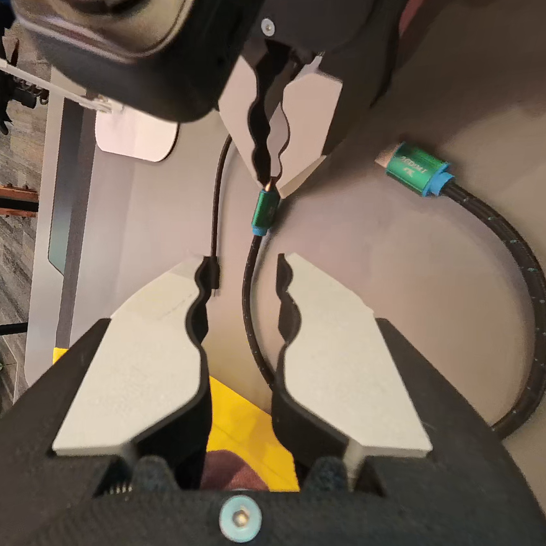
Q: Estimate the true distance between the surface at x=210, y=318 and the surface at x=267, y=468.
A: From the surface at x=210, y=318 to the surface at x=267, y=468 it is 129 mm.
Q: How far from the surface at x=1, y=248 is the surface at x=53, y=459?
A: The surface at x=53, y=459 and the surface at x=1, y=248 are 3909 mm apart.
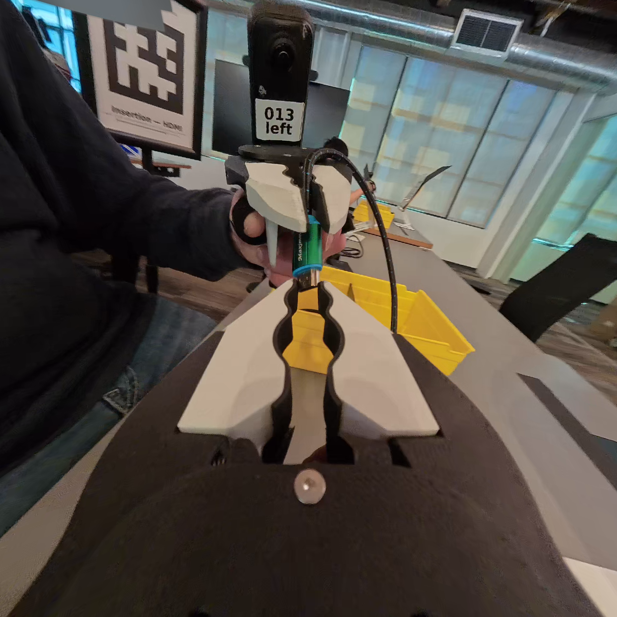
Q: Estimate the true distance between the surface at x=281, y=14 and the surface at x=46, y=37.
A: From the surface at x=281, y=14 to the surface at x=46, y=37 it is 5708 mm.
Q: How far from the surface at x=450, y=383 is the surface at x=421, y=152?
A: The surface at x=421, y=152 and the surface at x=450, y=383 are 5457 mm apart.
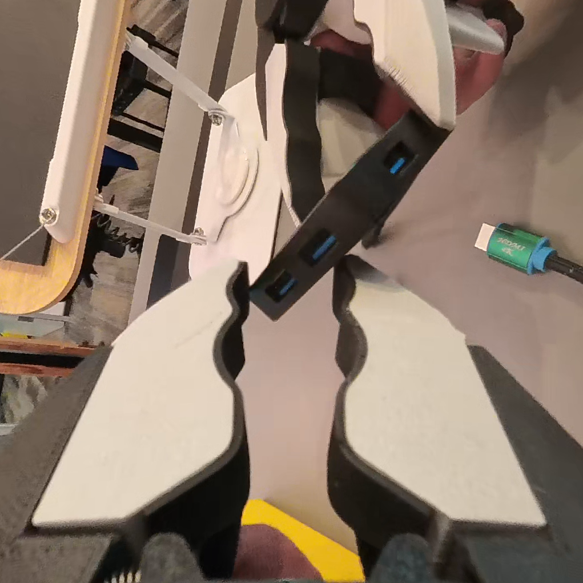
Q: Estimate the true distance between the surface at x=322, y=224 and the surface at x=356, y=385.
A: From the surface at x=322, y=224 to the surface at x=356, y=385 it is 44 mm.
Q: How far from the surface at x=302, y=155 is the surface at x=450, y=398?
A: The surface at x=450, y=398 and the surface at x=302, y=155 are 131 mm apart.
